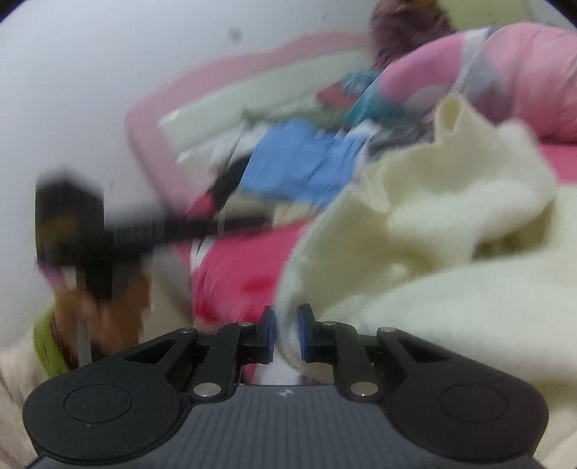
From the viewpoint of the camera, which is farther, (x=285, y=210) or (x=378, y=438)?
(x=285, y=210)

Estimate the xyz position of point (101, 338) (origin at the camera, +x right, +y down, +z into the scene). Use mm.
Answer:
(-138, 69, 158)

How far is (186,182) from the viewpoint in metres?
0.980

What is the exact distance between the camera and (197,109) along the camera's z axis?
3.090ft

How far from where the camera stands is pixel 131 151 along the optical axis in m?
0.903

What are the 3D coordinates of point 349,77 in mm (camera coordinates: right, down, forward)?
(296, -794, 1059)

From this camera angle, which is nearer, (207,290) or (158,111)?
(207,290)

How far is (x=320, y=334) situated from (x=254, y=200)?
19.08 inches

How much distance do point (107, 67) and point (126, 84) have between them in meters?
0.147

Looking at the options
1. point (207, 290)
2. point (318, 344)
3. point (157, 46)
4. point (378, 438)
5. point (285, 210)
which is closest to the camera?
point (378, 438)

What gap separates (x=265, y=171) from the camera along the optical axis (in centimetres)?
54.8

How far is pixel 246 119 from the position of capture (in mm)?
966

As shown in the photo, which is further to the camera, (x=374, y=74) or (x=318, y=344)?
(x=374, y=74)

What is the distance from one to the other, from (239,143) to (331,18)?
4.105 feet

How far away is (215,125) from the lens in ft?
3.218

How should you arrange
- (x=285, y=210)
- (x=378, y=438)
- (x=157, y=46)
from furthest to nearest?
(x=157, y=46) > (x=285, y=210) > (x=378, y=438)

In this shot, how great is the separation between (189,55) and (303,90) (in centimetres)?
55.2

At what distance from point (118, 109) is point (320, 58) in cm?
98.9

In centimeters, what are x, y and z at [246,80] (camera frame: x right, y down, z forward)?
(-17.7, -71.8, 100.3)

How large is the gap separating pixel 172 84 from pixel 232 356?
116.7 cm

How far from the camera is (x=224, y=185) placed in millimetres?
605

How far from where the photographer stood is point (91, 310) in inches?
6.00

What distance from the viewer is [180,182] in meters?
0.970
